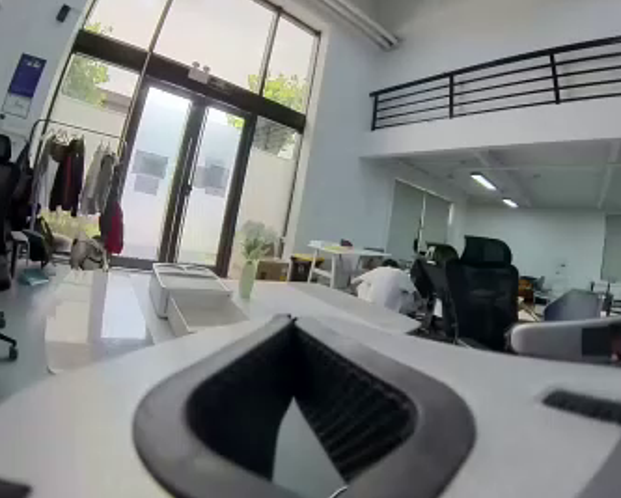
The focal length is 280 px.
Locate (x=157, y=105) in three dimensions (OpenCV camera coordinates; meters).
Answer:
(-1.969, -1.760, 2.955)

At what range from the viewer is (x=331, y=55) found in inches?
166.83

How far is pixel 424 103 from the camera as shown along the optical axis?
4.28m

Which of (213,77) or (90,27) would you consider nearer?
(90,27)

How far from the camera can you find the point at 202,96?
324.8 cm

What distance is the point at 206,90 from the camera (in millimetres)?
3261

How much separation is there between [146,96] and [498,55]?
5158 millimetres

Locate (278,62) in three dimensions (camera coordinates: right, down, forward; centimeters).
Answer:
(-51.6, -309.6, 398.4)

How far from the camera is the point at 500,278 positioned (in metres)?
1.56

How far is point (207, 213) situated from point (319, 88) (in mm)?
2808

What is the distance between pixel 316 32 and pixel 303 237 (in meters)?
3.86

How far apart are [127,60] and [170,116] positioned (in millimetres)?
909

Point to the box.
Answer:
(187,293)

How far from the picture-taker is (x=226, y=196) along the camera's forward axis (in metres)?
3.93

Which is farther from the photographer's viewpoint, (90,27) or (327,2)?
(327,2)

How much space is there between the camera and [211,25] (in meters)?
3.08

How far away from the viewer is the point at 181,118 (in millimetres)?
3204

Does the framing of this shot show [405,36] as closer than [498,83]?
No
